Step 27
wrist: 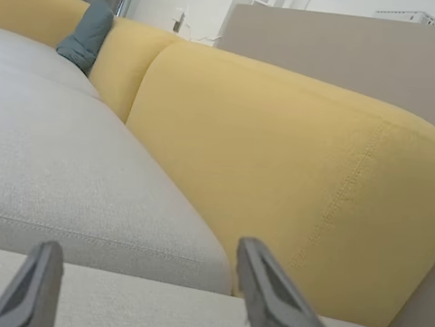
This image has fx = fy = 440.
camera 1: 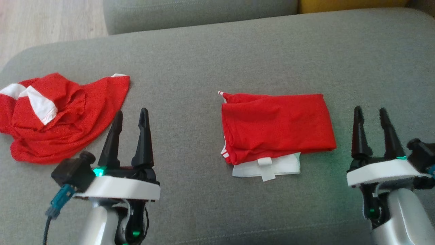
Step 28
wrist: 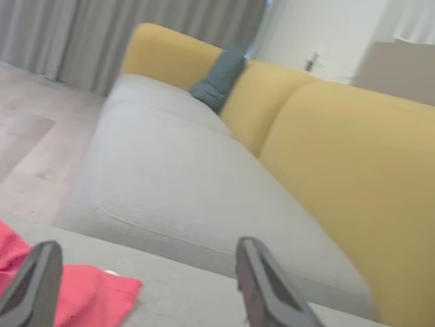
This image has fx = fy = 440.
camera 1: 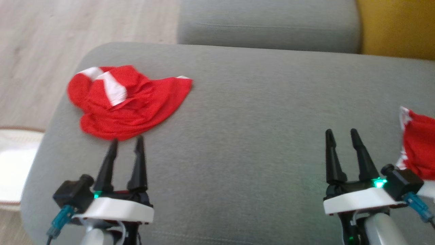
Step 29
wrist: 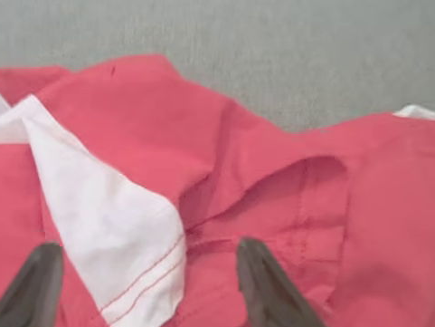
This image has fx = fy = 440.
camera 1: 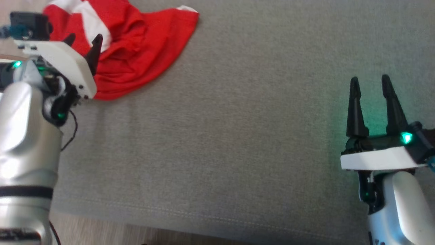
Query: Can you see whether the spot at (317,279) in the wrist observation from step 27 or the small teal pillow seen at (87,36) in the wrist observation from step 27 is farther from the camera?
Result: the small teal pillow seen at (87,36) in the wrist observation from step 27
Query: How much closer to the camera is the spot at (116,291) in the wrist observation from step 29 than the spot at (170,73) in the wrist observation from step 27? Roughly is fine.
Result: 130 centimeters
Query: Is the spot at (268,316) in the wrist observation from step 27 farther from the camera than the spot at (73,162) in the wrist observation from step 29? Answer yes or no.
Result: no
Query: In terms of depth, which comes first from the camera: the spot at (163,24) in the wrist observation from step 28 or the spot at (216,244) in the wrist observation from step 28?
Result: the spot at (216,244) in the wrist observation from step 28
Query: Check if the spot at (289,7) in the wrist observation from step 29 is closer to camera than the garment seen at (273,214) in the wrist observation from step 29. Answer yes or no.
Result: no
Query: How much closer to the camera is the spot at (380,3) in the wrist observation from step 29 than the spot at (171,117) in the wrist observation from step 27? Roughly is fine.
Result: 99 centimeters
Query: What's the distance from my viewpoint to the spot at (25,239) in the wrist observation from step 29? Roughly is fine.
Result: 16 centimeters
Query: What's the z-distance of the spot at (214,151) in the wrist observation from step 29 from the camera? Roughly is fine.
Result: 19 centimeters
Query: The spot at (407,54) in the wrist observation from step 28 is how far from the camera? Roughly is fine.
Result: 174 centimeters
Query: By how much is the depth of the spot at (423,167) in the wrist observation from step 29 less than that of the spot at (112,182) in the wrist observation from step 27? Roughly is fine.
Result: 56 centimeters
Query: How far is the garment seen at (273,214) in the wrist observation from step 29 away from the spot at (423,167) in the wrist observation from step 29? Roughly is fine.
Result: 7 centimeters
